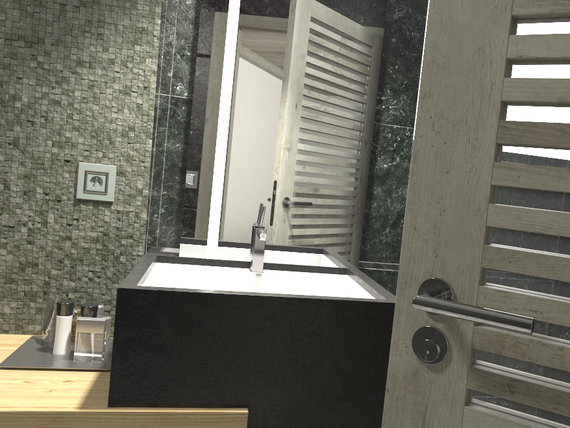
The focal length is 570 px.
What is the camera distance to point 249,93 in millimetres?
2115

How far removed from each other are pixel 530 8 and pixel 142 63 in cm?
157

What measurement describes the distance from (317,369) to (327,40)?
3.95 ft

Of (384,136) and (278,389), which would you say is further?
(384,136)

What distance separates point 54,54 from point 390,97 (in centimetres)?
121

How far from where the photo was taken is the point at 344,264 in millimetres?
2208

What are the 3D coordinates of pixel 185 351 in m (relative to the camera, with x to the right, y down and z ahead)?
(-0.27, 0.37, 1.59)

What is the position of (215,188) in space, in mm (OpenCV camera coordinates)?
(-249, -95, 2129)

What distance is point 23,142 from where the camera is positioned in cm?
209

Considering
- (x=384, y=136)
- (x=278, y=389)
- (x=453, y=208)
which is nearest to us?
(x=453, y=208)

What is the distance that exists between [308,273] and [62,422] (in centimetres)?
96

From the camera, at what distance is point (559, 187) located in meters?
0.80

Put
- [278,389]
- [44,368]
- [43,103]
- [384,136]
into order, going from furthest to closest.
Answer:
[384,136] → [43,103] → [44,368] → [278,389]

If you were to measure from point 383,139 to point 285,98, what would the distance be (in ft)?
1.38

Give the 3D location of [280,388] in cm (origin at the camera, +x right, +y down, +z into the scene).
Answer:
(-1, 49, 163)

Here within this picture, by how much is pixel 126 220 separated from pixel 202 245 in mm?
286

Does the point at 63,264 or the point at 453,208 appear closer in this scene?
the point at 453,208

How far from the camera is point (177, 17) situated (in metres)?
2.11

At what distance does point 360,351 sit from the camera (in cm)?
165

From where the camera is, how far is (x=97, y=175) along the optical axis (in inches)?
83.2

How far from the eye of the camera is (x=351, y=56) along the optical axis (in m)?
2.14

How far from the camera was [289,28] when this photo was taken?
2110 millimetres
